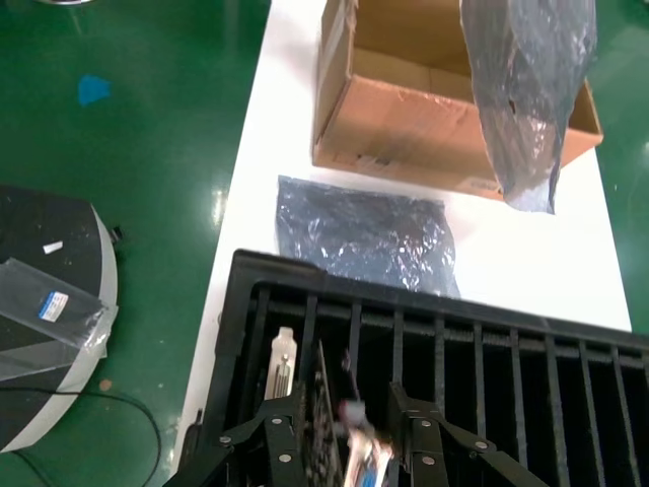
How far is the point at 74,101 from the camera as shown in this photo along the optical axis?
1236 millimetres

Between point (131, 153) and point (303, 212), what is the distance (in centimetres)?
96.2

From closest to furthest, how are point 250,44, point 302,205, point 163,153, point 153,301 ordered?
point 302,205 < point 153,301 < point 163,153 < point 250,44

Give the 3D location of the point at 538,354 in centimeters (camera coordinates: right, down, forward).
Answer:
(20.5, 10.5, 38.1)

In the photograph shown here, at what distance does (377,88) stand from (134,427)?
3.246 feet

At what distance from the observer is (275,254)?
1.525 feet

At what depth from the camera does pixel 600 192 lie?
654 mm

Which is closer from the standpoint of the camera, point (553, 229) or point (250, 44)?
point (553, 229)

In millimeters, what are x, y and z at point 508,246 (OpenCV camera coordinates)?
(258, 0, 562)

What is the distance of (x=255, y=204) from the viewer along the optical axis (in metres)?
0.484

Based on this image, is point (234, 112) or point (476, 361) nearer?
point (476, 361)

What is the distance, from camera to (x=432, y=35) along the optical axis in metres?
0.593

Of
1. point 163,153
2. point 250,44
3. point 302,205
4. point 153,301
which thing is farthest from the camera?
point 250,44

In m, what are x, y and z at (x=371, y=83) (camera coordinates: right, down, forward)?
(0.044, -0.158, 0.385)

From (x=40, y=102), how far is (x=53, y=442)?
3.202 feet

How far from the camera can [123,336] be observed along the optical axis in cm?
103.5

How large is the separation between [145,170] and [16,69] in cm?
52.2

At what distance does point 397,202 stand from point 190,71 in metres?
1.158

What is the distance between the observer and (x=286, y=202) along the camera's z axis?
0.493m

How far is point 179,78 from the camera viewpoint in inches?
53.41

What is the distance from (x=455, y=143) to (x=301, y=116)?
0.706 feet

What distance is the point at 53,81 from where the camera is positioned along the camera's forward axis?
4.083ft

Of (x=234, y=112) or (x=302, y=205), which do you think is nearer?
(x=302, y=205)
